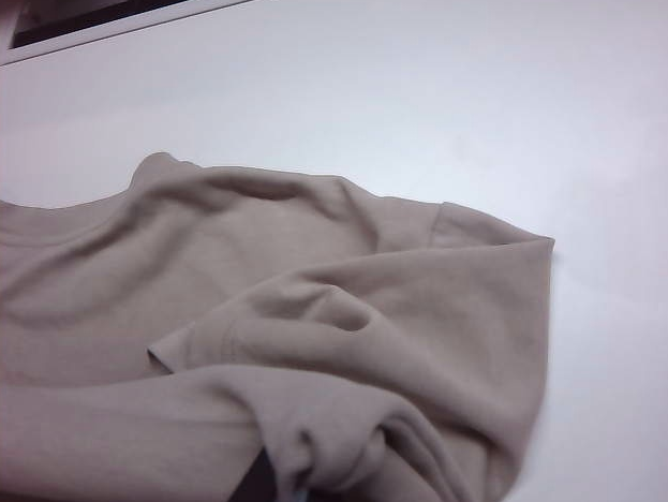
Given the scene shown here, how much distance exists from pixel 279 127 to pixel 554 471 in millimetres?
229

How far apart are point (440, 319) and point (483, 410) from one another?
0.138 feet

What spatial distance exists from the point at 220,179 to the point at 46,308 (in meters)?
0.148

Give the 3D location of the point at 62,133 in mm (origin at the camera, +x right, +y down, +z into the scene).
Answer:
(-205, -89, 373)

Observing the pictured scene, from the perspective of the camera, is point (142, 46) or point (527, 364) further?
point (142, 46)

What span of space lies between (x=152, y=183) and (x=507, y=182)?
7.97 inches

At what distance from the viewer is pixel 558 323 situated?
0.209m

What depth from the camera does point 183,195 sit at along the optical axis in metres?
0.291

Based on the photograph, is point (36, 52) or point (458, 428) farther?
point (36, 52)

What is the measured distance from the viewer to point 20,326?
32.3cm

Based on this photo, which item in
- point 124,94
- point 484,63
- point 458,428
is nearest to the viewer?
point 458,428

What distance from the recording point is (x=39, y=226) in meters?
0.345

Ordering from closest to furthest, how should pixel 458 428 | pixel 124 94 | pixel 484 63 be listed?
pixel 458 428 → pixel 484 63 → pixel 124 94

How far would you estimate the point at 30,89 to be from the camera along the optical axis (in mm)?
407

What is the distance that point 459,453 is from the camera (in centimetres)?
19.9

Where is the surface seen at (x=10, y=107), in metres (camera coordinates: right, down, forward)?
(-0.270, -0.119, 0.409)

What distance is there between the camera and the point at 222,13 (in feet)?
1.144

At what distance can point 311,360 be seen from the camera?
22.1 cm

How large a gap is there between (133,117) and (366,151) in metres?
0.183

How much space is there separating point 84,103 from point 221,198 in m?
0.173

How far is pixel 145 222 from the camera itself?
305 mm

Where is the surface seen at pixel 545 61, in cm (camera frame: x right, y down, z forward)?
(10.8, -9.6, 24.8)

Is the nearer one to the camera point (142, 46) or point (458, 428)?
point (458, 428)
